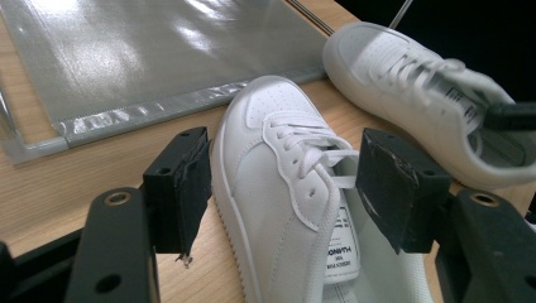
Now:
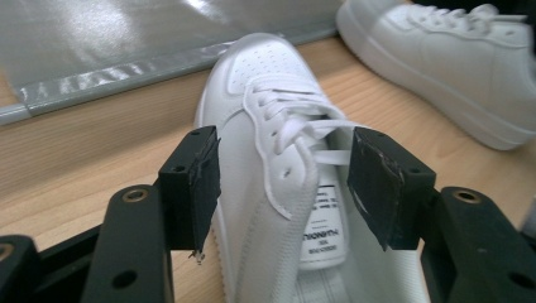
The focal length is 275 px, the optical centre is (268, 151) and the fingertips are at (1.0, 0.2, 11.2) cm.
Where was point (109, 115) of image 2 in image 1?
[137, 147]
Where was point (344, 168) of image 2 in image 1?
[351, 192]
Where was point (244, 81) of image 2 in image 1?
[261, 117]
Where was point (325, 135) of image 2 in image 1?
[336, 163]
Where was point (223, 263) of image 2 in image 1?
[245, 281]
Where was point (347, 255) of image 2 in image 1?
[359, 271]
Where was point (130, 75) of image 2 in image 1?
[155, 111]
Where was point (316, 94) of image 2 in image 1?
[324, 128]
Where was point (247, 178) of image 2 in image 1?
[274, 200]
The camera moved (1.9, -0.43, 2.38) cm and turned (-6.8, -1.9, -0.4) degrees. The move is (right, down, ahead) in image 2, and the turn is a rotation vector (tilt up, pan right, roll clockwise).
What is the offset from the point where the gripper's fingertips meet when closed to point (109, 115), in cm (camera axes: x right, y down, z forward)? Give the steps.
In image 1: (137, 147)
Lens distortion: small
With the camera's turn undone = (137, 147) rotated by (6.8, 1.9, 0.4) degrees = (147, 114)
Parallax in x = 147 - 109 = 38 px
Pixels from centre = 147 - 268 = -121 px
Depth = (focal length × move right - pixels from centre × move ahead) / parallax = (275 × 1.9 - (-121) × 2.38) / 38 = (522.5 - (-287.98)) / 38 = 810.48 / 38 = 21.3 cm
Right of the camera = (x - centre x) × depth / focal length = (109 - 268) × 21.3 / 275 = -12.3 cm
Down from the camera = (y - centre y) × depth / focal length = (115 - 151) × 21.3 / 275 = -2.8 cm
Offset = (right, down, depth) - fingertips = (-12.3, -2.8, 21.3) - (1.0, 0.2, 11.2) = (-13.3, -3.0, 10.1) cm
Would the fingertips close on that exact spot? no
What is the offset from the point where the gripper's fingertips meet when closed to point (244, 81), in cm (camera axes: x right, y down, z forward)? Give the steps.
In image 1: (261, 117)
Lens distortion: small
With the camera's turn undone = (261, 117) rotated by (6.8, 1.9, 0.4) degrees = (270, 83)
Parallax in x = 270 - 244 = 26 px
Pixels from centre = 270 - 268 = 2 px
Depth = (focal length × move right - pixels from centre × move ahead) / parallax = (275 × 1.9 - 2 × 2.38) / 26 = (522.5 - 4.76) / 26 = 517.74 / 26 = 19.9 cm
Right of the camera = (x - centre x) × depth / focal length = (244 - 268) × 19.9 / 275 = -1.7 cm
Down from the camera = (y - centre y) × depth / focal length = (81 - 151) × 19.9 / 275 = -5.1 cm
Offset = (right, down, depth) - fingertips = (-1.7, -5.1, 19.9) - (1.0, 0.2, 11.2) = (-2.7, -5.3, 8.7) cm
Would the fingertips close on that exact spot? no
